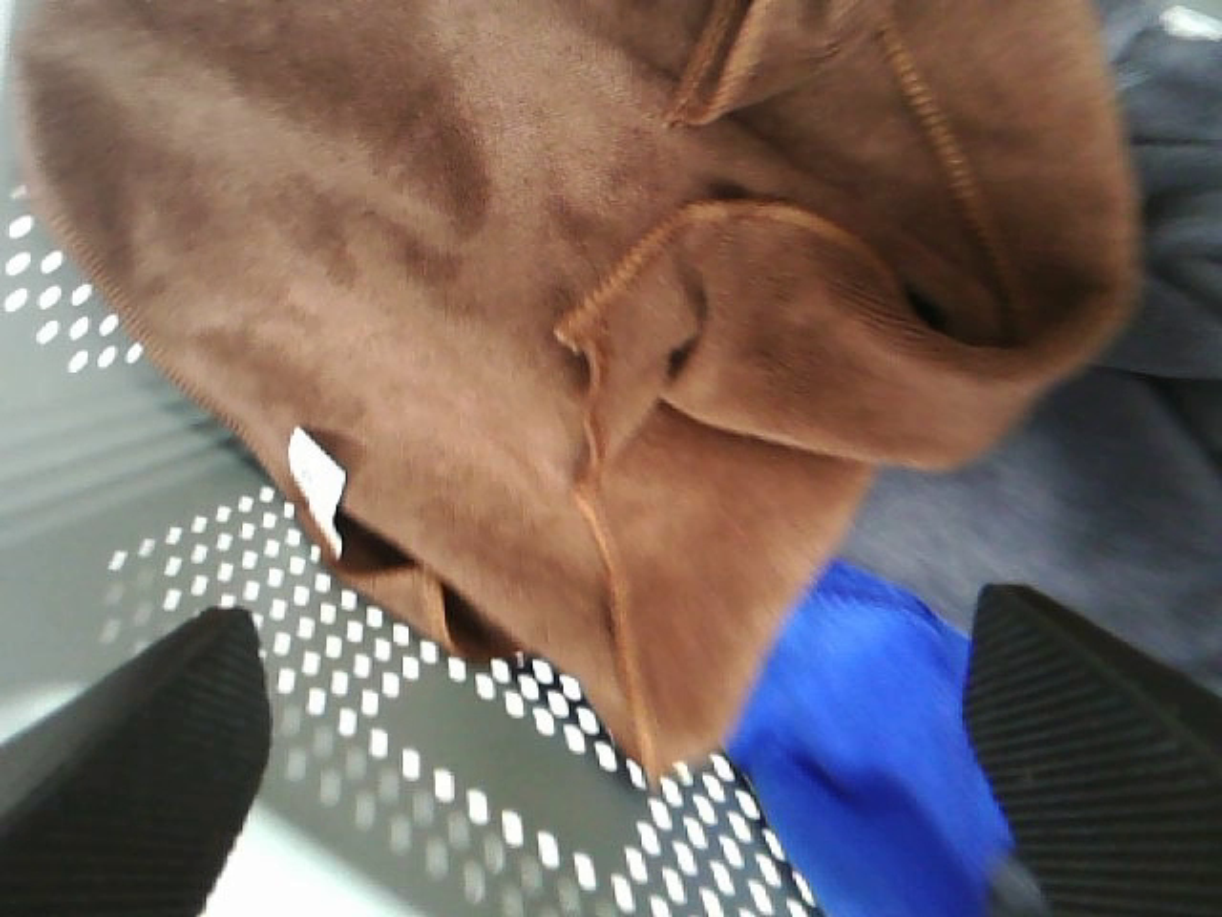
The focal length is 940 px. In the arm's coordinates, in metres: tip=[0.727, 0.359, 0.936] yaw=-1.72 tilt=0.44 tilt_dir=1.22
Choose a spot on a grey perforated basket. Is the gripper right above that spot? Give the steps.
Grey perforated basket: pixel (382, 648)
Spot straight below the gripper: (806, 430)
Error right in the image: about -0.114 m
Error up in the image: about -0.078 m
Image right, in the arm's axes = (cos(yaw), sin(yaw)) = (cos(-1.72), sin(-1.72)) = (-0.149, -0.989)
Image up, in the arm's axes = (-sin(yaw), cos(yaw)) = (0.989, -0.149)
Move = error right * image right + error up * image up = -0.114 * (-0.149, -0.989) + (-0.078) * (0.989, -0.149) = (-0.060, 0.124) m
New position = tip + move = (0.727, 0.359) + (-0.060, 0.124) = (0.667, 0.483) m
Distance to move = sqrt((-0.060)^2 + 0.124^2) = 0.138 m
Lined up (within 0.02 m)? 0.138 >= 0.02, so no
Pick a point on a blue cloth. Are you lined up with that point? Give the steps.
Blue cloth: pixel (860, 725)
Spot straight below the gripper: (806, 430)
Error right in the image: about 0.018 m
Error up in the image: about -0.083 m
Image right, in the arm's axes = (cos(yaw), sin(yaw)) = (cos(-1.72), sin(-1.72)) = (-0.149, -0.989)
Image up, in the arm's axes = (-sin(yaw), cos(yaw)) = (0.989, -0.149)
Move = error right * image right + error up * image up = 0.018 * (-0.149, -0.989) + (-0.083) * (0.989, -0.149) = (-0.085, -0.005) m
New position = tip + move = (0.727, 0.359) + (-0.085, -0.005) = (0.642, 0.354) m
Distance to move = sqrt((-0.085)^2 + (-0.005)^2) = 0.085 m
Lined up (within 0.02 m)? 0.085 >= 0.02, so no
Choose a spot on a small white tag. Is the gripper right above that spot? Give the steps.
Small white tag: pixel (314, 482)
Spot straight below the gripper: (806, 430)
Error right in the image: about -0.155 m
Error up in the image: about -0.039 m
Image right, in the arm's axes = (cos(yaw), sin(yaw)) = (cos(-1.72), sin(-1.72)) = (-0.149, -0.989)
Image up, in the arm's axes = (-sin(yaw), cos(yaw)) = (0.989, -0.149)
Move = error right * image right + error up * image up = -0.155 * (-0.149, -0.989) + (-0.039) * (0.989, -0.149) = (-0.015, 0.159) m
New position = tip + move = (0.727, 0.359) + (-0.015, 0.159) = (0.712, 0.518) m
Distance to move = sqrt((-0.015)^2 + 0.159^2) = 0.160 m
Lined up (within 0.02 m)? 0.160 >= 0.02, so no
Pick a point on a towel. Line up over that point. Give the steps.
Towel: pixel (573, 325)
Spot straight below the gripper: (806, 430)
Error right in the image: about -0.040 m
Error up in the image: about 0.028 m
Image right, in the arm's axes = (cos(yaw), sin(yaw)) = (cos(-1.72), sin(-1.72)) = (-0.149, -0.989)
Image up, in the arm's axes = (-sin(yaw), cos(yaw)) = (0.989, -0.149)
Move = error right * image right + error up * image up = -0.040 * (-0.149, -0.989) + 0.028 * (0.989, -0.149) = (0.034, 0.035) m
New position = tip + move = (0.727, 0.359) + (0.034, 0.035) = (0.761, 0.394) m
Distance to move = sqrt(0.034^2 + 0.035^2) = 0.049 m
Already lined up (within 0.02 m)? 0.049 >= 0.02, so no
